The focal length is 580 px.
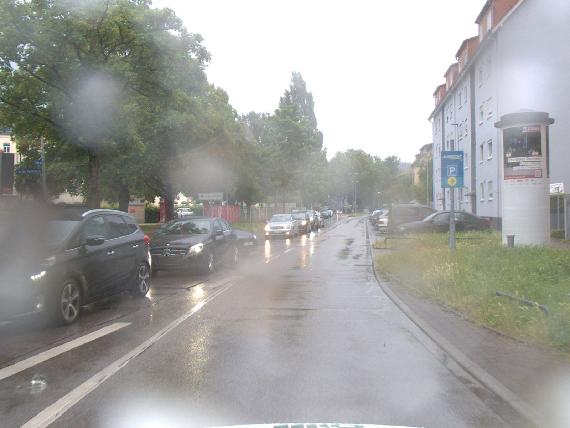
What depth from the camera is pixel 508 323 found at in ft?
23.9

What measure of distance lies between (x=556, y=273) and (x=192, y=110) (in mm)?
27433

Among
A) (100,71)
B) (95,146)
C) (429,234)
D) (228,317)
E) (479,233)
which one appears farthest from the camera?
(429,234)

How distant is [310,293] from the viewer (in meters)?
11.2

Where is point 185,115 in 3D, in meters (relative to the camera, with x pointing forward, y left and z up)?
(32.35, 5.58, 5.29)

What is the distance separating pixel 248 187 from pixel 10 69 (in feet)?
132

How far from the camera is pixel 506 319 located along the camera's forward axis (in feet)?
24.3

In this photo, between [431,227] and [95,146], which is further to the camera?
[431,227]

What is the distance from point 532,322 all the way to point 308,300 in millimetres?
4240

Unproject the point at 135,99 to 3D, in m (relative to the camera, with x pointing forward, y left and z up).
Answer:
(18.37, 4.78, 3.49)

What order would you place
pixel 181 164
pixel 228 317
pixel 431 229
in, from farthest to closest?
pixel 181 164
pixel 431 229
pixel 228 317

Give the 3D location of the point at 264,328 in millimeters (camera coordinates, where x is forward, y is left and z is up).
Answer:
(7761, 271, -1472)

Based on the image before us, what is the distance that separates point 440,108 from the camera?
209 feet

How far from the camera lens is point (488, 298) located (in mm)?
8459

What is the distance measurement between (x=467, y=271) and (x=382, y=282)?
288cm

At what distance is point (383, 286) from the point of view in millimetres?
11984

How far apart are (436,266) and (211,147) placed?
25107 millimetres

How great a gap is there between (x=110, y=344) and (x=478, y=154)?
41.4 meters

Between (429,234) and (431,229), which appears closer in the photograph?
(429,234)

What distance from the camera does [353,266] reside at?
17.0m

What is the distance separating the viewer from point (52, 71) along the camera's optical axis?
1629 cm

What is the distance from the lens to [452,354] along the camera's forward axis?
6274mm

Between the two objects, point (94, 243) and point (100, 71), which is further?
point (100, 71)
